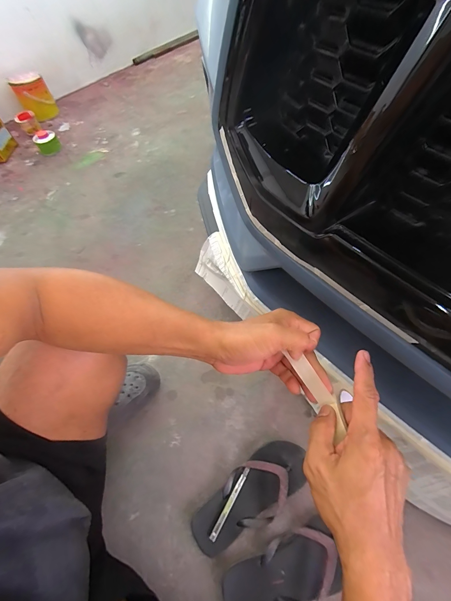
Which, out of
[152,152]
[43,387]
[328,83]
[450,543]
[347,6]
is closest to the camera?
[347,6]

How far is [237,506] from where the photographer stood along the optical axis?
1.844 feet

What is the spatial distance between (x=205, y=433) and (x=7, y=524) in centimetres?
46.2

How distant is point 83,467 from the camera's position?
410 mm

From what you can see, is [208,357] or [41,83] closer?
[208,357]

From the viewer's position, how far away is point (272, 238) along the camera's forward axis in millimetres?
405

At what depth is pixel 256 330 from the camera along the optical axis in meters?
0.284

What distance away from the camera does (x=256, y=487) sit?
23.00 inches

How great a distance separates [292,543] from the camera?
1.724ft

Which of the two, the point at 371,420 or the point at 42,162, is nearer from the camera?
the point at 371,420

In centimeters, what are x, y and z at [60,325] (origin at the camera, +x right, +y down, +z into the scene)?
(-17.2, 2.7, 29.0)

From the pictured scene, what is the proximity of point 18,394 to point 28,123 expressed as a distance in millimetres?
1534

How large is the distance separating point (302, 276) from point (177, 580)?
2.017ft

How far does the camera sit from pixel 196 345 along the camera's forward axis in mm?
303

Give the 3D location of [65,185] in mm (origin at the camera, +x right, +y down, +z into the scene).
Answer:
(-656, -470, 1141)

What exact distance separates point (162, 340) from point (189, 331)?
0.105ft

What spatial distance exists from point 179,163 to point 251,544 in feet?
4.137

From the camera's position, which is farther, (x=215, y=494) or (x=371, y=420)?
(x=215, y=494)

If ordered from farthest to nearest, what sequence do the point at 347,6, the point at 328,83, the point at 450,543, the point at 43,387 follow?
1. the point at 450,543
2. the point at 43,387
3. the point at 328,83
4. the point at 347,6

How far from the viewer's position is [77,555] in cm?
30.6

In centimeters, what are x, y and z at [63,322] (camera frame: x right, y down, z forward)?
(-16.8, 2.3, 28.8)

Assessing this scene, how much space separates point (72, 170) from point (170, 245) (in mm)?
668

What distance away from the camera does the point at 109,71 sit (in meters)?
1.632
